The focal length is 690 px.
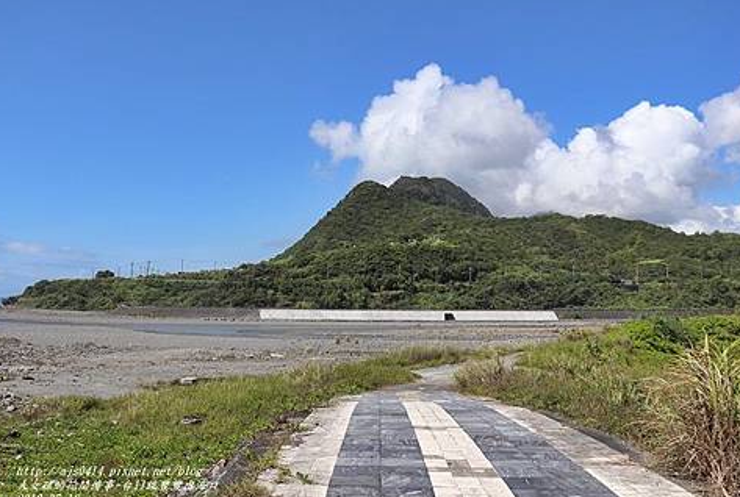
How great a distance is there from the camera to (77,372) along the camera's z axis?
20707mm

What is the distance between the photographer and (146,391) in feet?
50.4

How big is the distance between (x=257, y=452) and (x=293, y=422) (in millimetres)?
2205

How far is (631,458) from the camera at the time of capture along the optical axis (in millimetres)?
6872

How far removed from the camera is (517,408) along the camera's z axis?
435 inches

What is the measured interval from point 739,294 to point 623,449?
67.5 m

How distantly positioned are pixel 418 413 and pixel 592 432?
253cm

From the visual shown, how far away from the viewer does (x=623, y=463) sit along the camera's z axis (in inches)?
262

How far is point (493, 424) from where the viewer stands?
907 cm

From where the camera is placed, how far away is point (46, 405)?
12.8 metres

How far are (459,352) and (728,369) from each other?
19.8 meters

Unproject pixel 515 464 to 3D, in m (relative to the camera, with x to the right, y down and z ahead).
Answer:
(1.36, 2.03, 6.49)

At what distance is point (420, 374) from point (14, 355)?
16440 mm

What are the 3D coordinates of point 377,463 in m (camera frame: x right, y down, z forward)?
(0.07, 2.01, 6.46)

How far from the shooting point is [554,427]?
8.90m

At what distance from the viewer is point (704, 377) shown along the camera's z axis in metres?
5.94

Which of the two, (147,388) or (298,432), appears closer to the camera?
(298,432)

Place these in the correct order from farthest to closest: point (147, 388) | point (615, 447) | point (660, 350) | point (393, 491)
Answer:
point (660, 350)
point (147, 388)
point (615, 447)
point (393, 491)

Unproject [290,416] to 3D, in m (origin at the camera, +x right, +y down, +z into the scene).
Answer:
(-1.18, 2.48, 10.16)

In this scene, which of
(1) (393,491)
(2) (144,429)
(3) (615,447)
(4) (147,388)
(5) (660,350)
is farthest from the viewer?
(5) (660,350)

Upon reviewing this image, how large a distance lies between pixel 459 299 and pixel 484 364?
60.8 meters

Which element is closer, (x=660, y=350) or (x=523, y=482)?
(x=523, y=482)

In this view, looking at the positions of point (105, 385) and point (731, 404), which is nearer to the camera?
point (731, 404)
